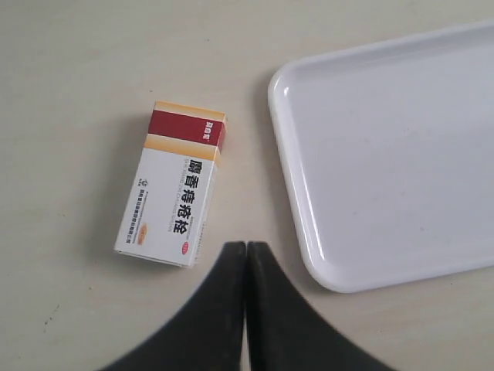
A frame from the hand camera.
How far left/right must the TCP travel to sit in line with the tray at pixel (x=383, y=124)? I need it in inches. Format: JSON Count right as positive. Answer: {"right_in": 4.5}
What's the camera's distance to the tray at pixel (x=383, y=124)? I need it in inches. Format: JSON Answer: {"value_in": 12.7}
